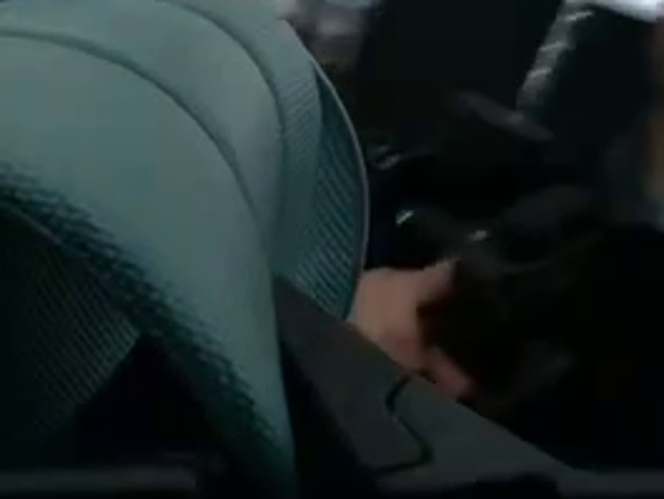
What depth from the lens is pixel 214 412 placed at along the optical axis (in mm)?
67

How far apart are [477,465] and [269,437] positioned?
0.016 meters

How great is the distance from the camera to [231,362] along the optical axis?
0.229 feet

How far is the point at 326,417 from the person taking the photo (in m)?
0.070

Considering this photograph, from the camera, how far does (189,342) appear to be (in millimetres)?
67

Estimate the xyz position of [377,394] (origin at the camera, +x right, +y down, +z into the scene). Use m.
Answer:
(0.003, 0.012, 0.074)

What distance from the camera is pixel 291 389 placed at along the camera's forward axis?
7.7 centimetres

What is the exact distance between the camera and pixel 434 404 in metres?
0.073

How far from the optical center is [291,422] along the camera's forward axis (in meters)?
0.077

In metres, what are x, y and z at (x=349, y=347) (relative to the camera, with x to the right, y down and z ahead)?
(0.001, 0.010, 0.083)

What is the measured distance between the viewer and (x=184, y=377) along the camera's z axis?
68mm

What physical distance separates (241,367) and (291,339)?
0.046ft

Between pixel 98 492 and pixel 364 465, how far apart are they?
0.102ft

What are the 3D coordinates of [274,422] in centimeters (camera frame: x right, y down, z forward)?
(-0.5, 1.5, 7.0)

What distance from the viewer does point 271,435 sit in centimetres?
7.0
